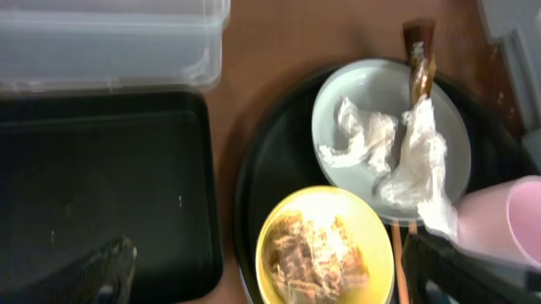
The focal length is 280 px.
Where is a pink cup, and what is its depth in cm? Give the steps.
Position in the image: (500, 209)
Endpoints: (497, 185), (497, 260)
Size in the image = 260 - 185 = 75 px
True size ≈ 6.8 cm
Depth = focal length × true size / size in the image = 280 × 6.8 / 75 = 25.4 cm
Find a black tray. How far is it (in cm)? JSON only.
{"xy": [107, 173], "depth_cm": 26.1}
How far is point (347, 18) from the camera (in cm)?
37.1
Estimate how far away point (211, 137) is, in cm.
29.3
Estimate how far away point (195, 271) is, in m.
0.253
